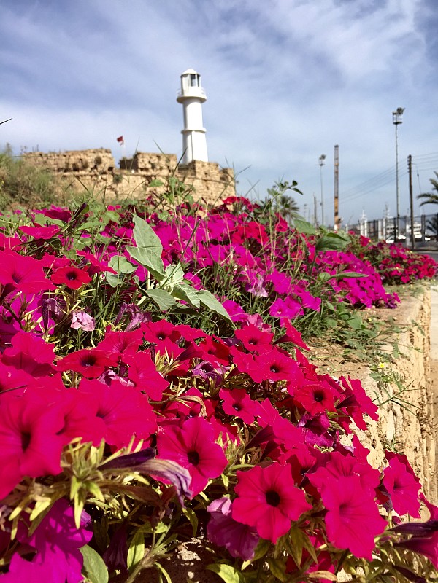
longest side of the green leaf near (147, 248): 9 centimeters
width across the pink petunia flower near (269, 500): 6 centimeters
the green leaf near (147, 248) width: 4 centimeters
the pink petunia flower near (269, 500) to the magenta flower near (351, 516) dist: 7 centimeters
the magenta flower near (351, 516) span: 7 centimeters
